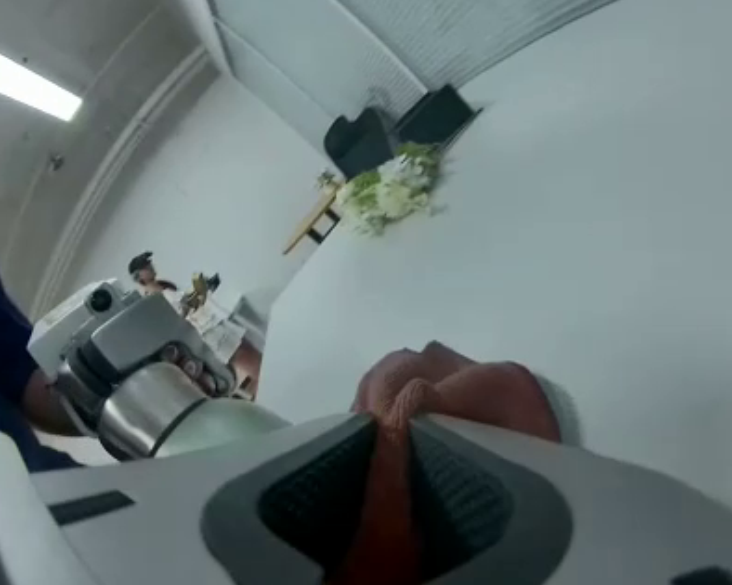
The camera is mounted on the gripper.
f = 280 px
Looking at this photo, is the spot at column 344, row 270 or the spot at column 166, row 103 farther from where the picture was taken? Answer: The spot at column 166, row 103.
Work out how far the spot at column 534, row 285 is from the camera's viewpoint. Answer: 0.16m.
How far away from the viewer does the spot at column 588, row 361 sit? Answer: 0.11m.
Along the viewing direction, how far away is the spot at column 244, row 283? Answer: 3.05m.
